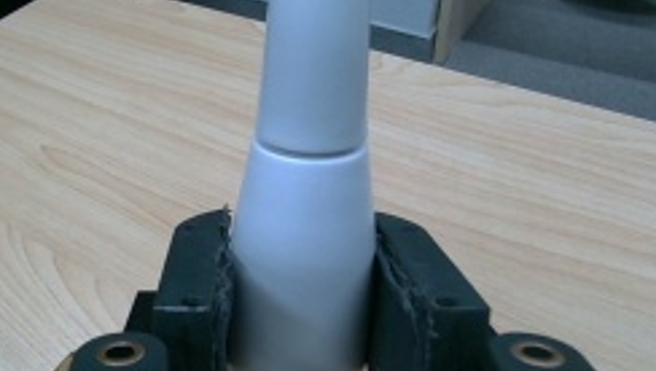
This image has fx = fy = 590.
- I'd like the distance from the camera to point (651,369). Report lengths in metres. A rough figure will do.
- About 0.23 metres.
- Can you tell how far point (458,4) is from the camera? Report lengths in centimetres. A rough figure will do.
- About 148 centimetres.
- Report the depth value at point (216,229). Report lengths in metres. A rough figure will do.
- About 0.09 metres.
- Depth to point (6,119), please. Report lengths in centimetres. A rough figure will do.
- About 35 centimetres.
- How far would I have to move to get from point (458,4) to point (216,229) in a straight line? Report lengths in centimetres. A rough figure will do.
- About 149 centimetres.
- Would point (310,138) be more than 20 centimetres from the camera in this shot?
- No.
